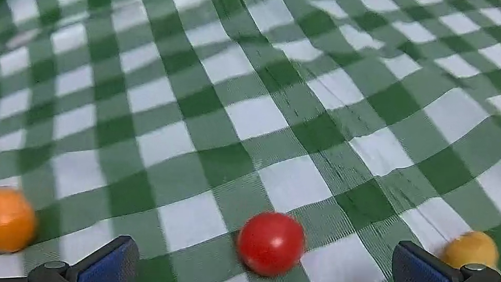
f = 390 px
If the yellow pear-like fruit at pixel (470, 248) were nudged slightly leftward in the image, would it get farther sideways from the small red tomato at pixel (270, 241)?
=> No.
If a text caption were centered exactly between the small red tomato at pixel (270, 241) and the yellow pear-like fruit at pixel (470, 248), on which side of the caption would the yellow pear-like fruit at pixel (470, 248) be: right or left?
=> Right.
